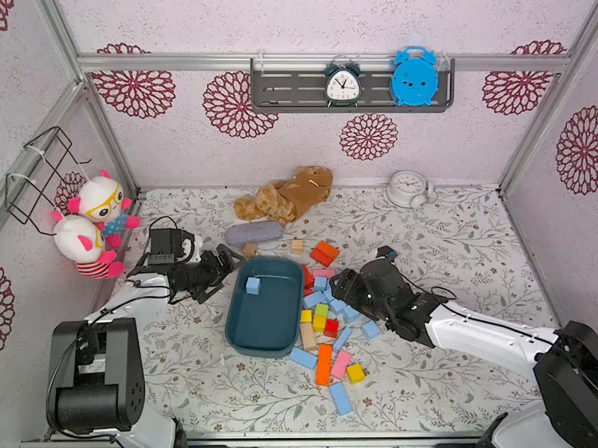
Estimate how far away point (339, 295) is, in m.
0.81
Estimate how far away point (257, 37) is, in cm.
92.0
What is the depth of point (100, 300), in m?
1.03
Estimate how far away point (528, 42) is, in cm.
93.4
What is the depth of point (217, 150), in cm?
117.2
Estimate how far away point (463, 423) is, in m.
0.81
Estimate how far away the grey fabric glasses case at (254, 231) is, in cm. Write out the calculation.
Edges: (225, 235), (284, 227)
True size: about 16.7 cm
Size in the image = sqrt((284 - 225)^2 + (235 - 227)^2) = 60 px
Focal length: about 390 px
Depth = focal length * true size / size in the image = 390 * 16.7 / 60 = 108.5 cm
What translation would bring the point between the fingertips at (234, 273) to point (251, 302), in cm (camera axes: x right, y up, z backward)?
3.3, -8.0, -6.1
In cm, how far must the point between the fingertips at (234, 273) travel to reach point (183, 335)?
19.3
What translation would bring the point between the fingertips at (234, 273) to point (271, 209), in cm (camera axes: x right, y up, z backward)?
7.9, 15.4, -9.7
